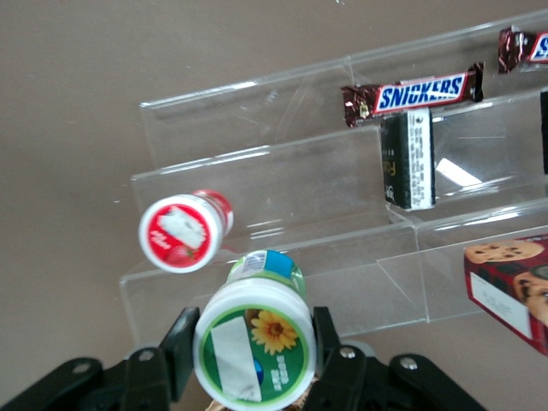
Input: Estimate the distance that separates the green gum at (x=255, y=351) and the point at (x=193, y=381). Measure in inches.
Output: 13.7
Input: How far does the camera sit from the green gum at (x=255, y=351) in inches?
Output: 5.4
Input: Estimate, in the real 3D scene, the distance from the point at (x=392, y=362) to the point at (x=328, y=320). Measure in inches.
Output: 1.3
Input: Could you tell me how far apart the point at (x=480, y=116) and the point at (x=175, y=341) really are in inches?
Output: 14.8
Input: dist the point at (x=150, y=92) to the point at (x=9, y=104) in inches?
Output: 6.7
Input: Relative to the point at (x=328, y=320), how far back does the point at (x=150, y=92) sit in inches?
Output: 10.0
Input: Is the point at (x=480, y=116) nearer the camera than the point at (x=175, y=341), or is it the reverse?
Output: point at (x=175, y=341)
